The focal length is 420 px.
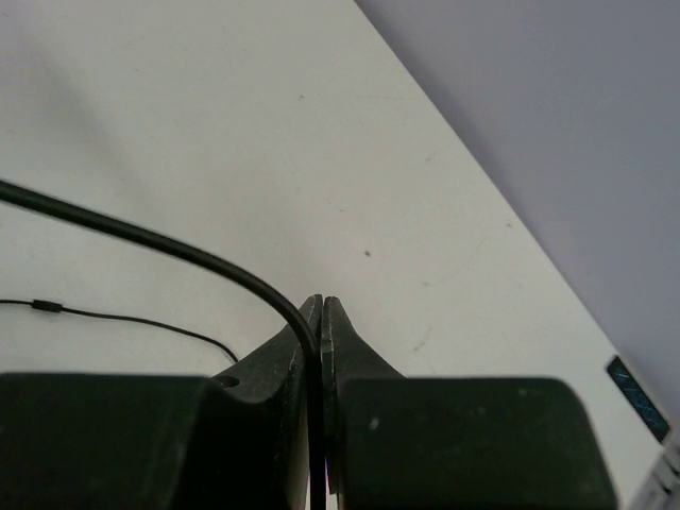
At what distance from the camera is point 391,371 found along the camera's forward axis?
0.087 metres

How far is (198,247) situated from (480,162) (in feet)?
1.241

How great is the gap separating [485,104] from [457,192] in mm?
113

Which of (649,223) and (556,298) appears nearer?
(649,223)

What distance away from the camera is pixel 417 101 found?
55.2 centimetres

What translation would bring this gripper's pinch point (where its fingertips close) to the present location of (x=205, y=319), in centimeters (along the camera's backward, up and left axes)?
(-22.8, -3.6, 11.6)

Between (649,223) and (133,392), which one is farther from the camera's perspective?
(649,223)

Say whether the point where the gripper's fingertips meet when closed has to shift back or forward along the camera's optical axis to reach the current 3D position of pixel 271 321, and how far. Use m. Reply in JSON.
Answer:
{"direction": "forward", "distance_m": 0.246}

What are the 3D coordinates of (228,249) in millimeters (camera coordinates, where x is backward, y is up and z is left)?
(-406, 12, 109)

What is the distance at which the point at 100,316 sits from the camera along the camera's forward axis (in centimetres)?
34.6

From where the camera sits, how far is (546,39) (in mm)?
422

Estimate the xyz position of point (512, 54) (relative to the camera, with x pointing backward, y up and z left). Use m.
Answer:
(-0.456, 0.229, -0.191)

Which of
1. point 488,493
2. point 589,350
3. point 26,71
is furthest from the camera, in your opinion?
point 589,350

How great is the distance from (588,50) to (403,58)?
0.248 m

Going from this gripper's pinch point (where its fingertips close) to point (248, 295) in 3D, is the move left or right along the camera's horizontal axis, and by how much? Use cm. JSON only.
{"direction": "left", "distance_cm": 8.1}

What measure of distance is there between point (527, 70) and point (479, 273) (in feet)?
0.754

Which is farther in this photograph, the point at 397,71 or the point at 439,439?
the point at 397,71

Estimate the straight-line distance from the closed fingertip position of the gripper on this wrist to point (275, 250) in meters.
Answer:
0.279

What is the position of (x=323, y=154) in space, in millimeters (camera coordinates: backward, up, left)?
(-478, 122, 19)

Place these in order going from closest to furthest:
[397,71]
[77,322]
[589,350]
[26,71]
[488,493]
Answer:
1. [488,493]
2. [77,322]
3. [26,71]
4. [589,350]
5. [397,71]

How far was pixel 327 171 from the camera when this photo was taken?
47.1 cm

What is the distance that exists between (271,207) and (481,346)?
10.74 inches

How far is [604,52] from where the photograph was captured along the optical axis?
388mm

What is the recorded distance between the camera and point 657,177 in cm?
40.1

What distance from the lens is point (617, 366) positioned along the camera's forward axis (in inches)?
19.86

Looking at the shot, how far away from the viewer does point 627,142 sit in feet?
1.336

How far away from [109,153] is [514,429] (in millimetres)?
455
